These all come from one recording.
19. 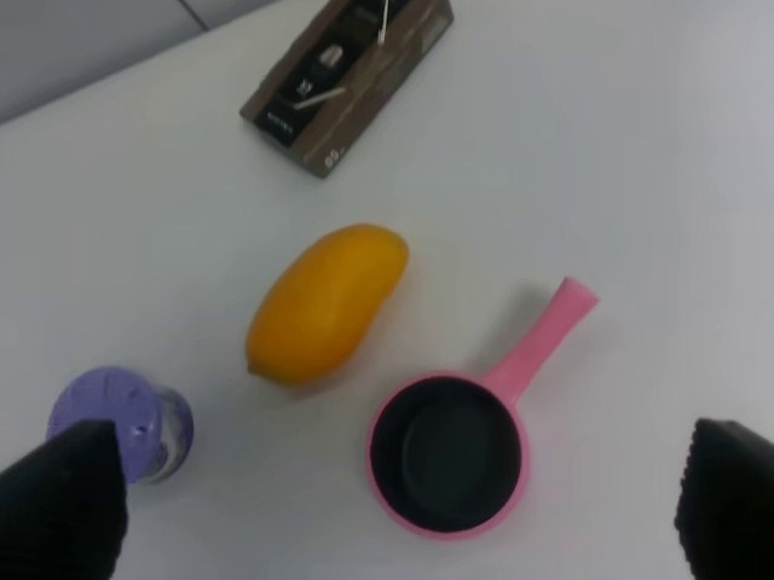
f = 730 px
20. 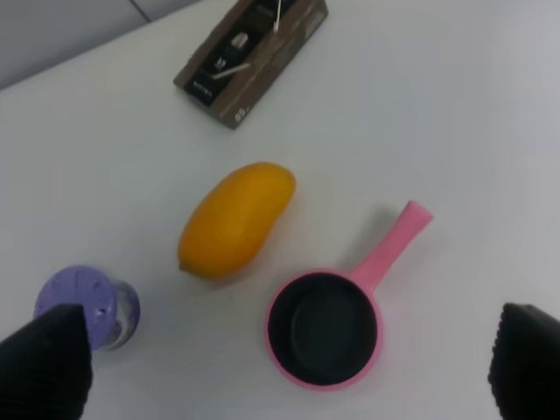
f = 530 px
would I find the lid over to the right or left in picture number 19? Left.
